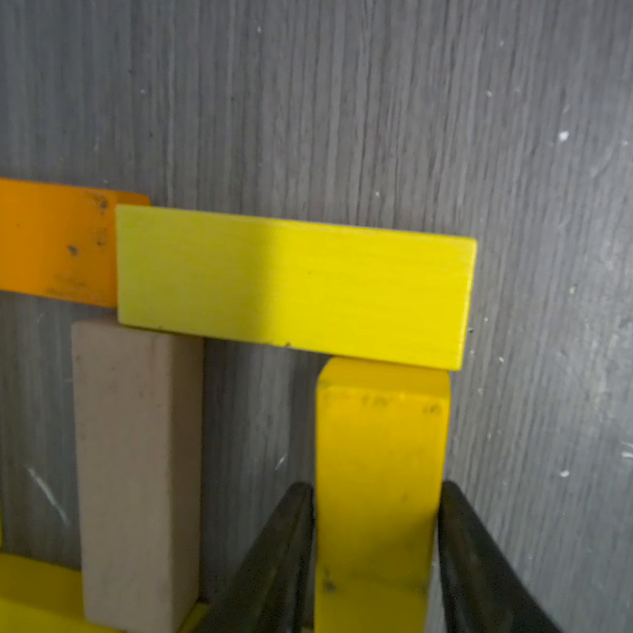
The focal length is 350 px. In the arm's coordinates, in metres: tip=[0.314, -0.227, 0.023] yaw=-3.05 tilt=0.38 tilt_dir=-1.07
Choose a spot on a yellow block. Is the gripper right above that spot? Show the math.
Yellow block: pixel (345, 291)
Spot straight below the gripper: (367, 504)
Error right in the image ≈ -0.004 m
Error up in the image ≈ 0.054 m
Image right, in the arm's axes = (cos(yaw), sin(yaw)) = (cos(-3.05), sin(-3.05)) = (-0.996, -0.091)
Image up, in the arm's axes = (-sin(yaw), cos(yaw)) = (0.091, -0.996)
Move = error right × image right + error up × image up = -0.004 × (-0.996, -0.091) + 0.054 × (0.091, -0.996) = (0.009, -0.053) m
Target = tip + move = (0.314, -0.227) + (0.009, -0.053) = (0.323, -0.280) m
Distance to move = √(0.009² + (-0.053)²) = 0.054 m
Lined up (within 0.02 m)? 0.054 ≥ 0.02, so no
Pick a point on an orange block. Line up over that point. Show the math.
Orange block: pixel (1, 233)
Spot straight below the gripper: (367, 504)
Error right in the image ≈ -0.098 m
Error up in the image ≈ 0.067 m
Image right, in the arm's axes = (cos(yaw), sin(yaw)) = (cos(-3.05), sin(-3.05)) = (-0.996, -0.091)
Image up, in the arm's axes = (-sin(yaw), cos(yaw)) = (0.091, -0.996)
Move = error right × image right + error up × image up = -0.098 × (-0.996, -0.091) + 0.067 × (0.091, -0.996) = (0.104, -0.058) m
Target = tip + move = (0.314, -0.227) + (0.104, -0.058) = (0.418, -0.285) m
Distance to move = √(0.104² + (-0.058)²) = 0.119 m
Already lined up (within 0.02 m)? 0.119 ≥ 0.02, so no
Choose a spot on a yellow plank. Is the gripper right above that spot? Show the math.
Yellow plank: pixel (18, 594)
Spot straight below the gripper: (367, 504)
Error right in the image ≈ -0.112 m
Error up in the image ≈ -0.039 m
Image right, in the arm's axes = (cos(yaw), sin(yaw)) = (cos(-3.05), sin(-3.05)) = (-0.996, -0.091)
Image up, in the arm's axes = (-sin(yaw), cos(yaw)) = (0.091, -0.996)
Move = error right × image right + error up × image up = -0.112 × (-0.996, -0.091) + (-0.039) × (0.091, -0.996) = (0.108, 0.049) m
Target = tip + move = (0.314, -0.227) + (0.108, 0.049) = (0.422, -0.178) m
Distance to move = √(0.108² + 0.049²) = 0.119 m
Lined up (within 0.02 m)? 0.119 ≥ 0.02, so no
